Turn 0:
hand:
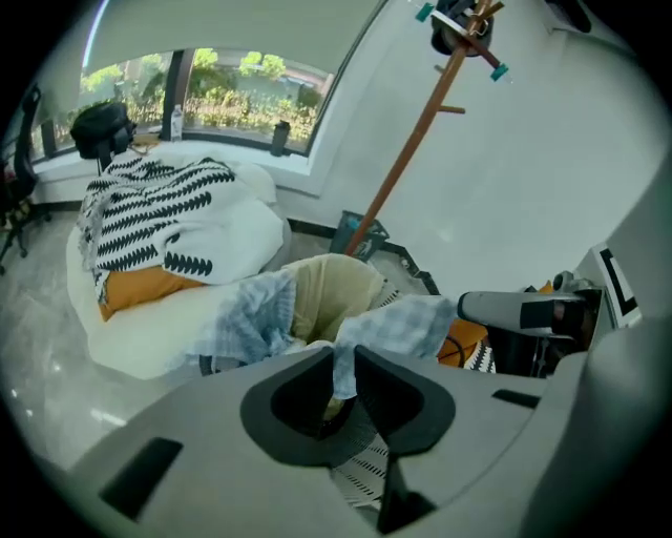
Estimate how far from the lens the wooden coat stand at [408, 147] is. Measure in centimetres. ~34.0 centimetres
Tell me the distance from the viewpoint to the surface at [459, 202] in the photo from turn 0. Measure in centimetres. ~93.7 centimetres
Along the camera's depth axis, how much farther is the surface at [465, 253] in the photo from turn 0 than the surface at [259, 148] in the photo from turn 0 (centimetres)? ~17.4 centimetres
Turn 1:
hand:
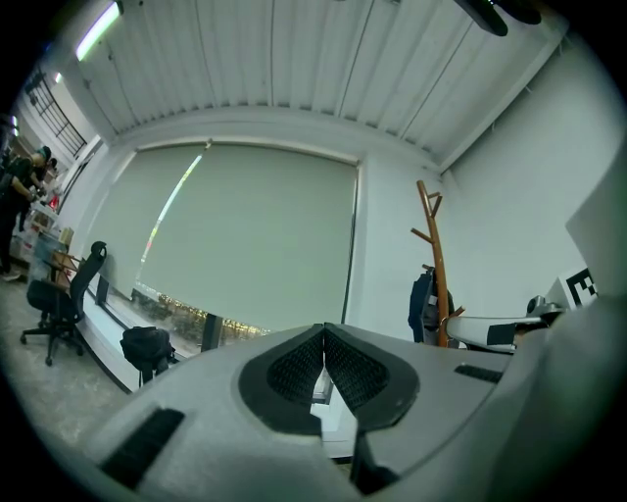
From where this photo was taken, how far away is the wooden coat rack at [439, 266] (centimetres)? ~42.0 centimetres
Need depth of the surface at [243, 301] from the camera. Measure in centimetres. ~87.1 centimetres
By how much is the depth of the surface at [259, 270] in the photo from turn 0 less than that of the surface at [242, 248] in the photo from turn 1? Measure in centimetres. 57.9 centimetres
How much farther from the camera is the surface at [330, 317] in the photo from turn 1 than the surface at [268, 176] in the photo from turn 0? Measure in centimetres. 38.4 centimetres
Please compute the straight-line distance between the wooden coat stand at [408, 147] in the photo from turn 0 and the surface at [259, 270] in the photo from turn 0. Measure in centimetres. ~51.6 centimetres
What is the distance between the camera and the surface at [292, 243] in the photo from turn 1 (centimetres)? ~104.6 centimetres
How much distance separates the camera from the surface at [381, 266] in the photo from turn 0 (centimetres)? ~113.5 centimetres
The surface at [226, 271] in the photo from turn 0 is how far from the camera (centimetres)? ~32.9 centimetres
